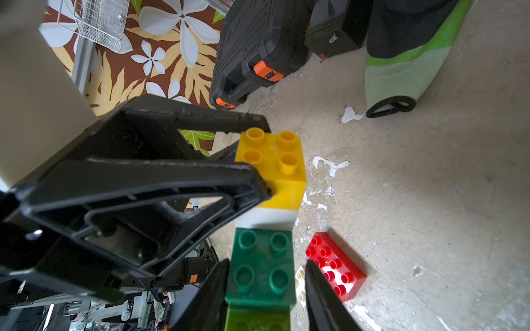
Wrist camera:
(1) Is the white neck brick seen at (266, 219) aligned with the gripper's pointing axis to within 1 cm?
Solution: no
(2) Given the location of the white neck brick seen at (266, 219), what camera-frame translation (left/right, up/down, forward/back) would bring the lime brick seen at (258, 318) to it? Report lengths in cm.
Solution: right 0.4 cm; up 3.6 cm; forward 1.3 cm
